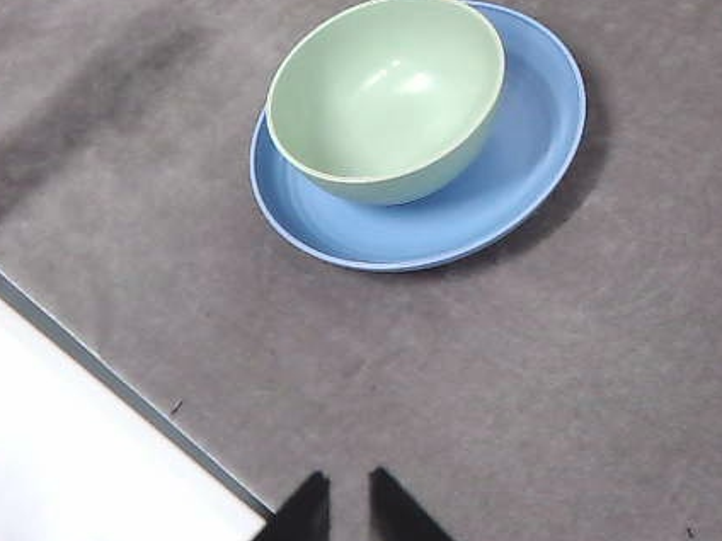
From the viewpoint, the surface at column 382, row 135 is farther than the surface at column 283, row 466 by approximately 8.7 centimetres.
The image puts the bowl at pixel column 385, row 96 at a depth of 48.6 centimetres.
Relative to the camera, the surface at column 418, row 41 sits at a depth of 46.9 centimetres.
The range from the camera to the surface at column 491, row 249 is 42.7 centimetres.
